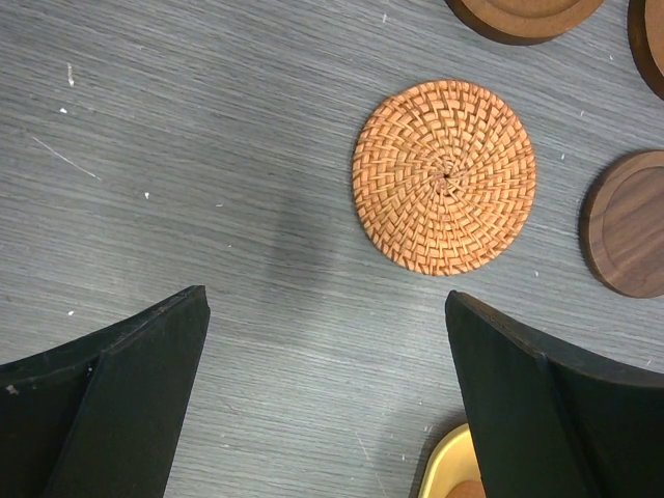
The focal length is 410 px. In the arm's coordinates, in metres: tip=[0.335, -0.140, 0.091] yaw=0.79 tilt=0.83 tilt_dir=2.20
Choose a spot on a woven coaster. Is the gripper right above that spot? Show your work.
Woven coaster: at (443, 161)
Spot straight below the gripper: (304, 272)
Gap right in the image: about 0.075 m
Gap up in the image: about 0.062 m
Image right, in the arm's axes = (cos(yaw), sin(yaw)) = (cos(0.79), sin(0.79)) = (0.704, 0.710)
Image up, in the arm's axes = (-sin(yaw), cos(yaw)) = (-0.710, 0.704)
Move = gap right * image right + gap up * image up = 0.075 * (0.704, 0.710) + 0.062 * (-0.710, 0.704) = (0.009, 0.097) m
New position = tip + move = (0.335, -0.140) + (0.009, 0.097) = (0.344, -0.043) m
Distance to move = sqrt(0.009^2 + 0.097^2) = 0.097 m
Lined up (within 0.02 m)? 0.097 >= 0.02, so no
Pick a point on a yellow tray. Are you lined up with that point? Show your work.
Yellow tray: at (452, 466)
Spot straight below the gripper: (304, 272)
Gap right in the image: about 0.089 m
Gap up in the image: about -0.116 m
Image right, in the arm's axes = (cos(yaw), sin(yaw)) = (cos(0.79), sin(0.79)) = (0.704, 0.710)
Image up, in the arm's axes = (-sin(yaw), cos(yaw)) = (-0.710, 0.704)
Move = gap right * image right + gap up * image up = 0.089 * (0.704, 0.710) + (-0.116) * (-0.710, 0.704) = (0.145, -0.018) m
New position = tip + move = (0.335, -0.140) + (0.145, -0.018) = (0.480, -0.158) m
Distance to move = sqrt(0.145^2 + (-0.018)^2) = 0.146 m
Lined up (within 0.02 m)? 0.146 >= 0.02, so no
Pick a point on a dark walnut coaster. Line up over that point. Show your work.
Dark walnut coaster: at (620, 225)
Spot straight below the gripper: (304, 272)
Gap right in the image: about 0.188 m
Gap up in the image: about 0.027 m
Image right, in the arm's axes = (cos(yaw), sin(yaw)) = (cos(0.79), sin(0.79)) = (0.704, 0.710)
Image up, in the arm's axes = (-sin(yaw), cos(yaw)) = (-0.710, 0.704)
Move = gap right * image right + gap up * image up = 0.188 * (0.704, 0.710) + 0.027 * (-0.710, 0.704) = (0.113, 0.152) m
New position = tip + move = (0.335, -0.140) + (0.113, 0.152) = (0.448, 0.012) m
Distance to move = sqrt(0.113^2 + 0.152^2) = 0.189 m
Lined up already (within 0.02 m)? 0.189 >= 0.02, so no
